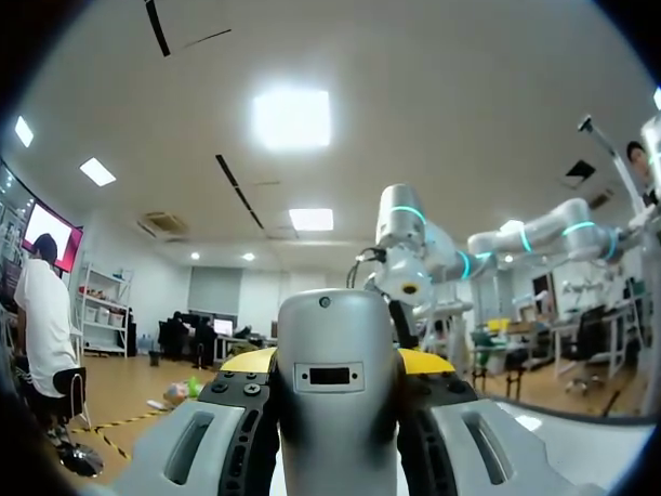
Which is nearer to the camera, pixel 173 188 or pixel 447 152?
pixel 447 152

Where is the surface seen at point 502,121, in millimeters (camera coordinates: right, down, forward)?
(1567, -1190, 1431)

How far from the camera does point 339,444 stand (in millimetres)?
62

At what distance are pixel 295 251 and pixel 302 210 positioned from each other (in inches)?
54.38

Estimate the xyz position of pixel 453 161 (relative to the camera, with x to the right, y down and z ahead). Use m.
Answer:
(1.316, -0.940, 2.092)

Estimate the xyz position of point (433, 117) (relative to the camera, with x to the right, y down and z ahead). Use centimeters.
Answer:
(87.5, -114.4, 161.4)

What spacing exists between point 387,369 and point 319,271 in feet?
16.534

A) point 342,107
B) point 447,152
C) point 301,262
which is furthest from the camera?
point 301,262

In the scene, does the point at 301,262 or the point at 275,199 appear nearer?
the point at 275,199

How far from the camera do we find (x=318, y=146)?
206.0 cm

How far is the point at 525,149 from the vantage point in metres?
1.632

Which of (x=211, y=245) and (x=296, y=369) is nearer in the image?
(x=296, y=369)

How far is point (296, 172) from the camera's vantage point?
2423 mm

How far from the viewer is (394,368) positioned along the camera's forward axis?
7.9cm

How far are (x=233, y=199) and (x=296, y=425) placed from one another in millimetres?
3175

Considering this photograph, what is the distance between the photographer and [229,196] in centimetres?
279.7

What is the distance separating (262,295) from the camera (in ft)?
16.013

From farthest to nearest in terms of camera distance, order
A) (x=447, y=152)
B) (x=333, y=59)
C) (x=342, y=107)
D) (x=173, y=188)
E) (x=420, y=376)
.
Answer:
1. (x=173, y=188)
2. (x=447, y=152)
3. (x=342, y=107)
4. (x=333, y=59)
5. (x=420, y=376)

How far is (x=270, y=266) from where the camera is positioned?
513.0 centimetres

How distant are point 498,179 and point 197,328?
5.929 metres

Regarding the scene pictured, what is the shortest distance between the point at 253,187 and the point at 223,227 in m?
1.373

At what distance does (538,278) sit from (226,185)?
670.8 cm

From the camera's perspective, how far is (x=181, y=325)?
161.11 inches
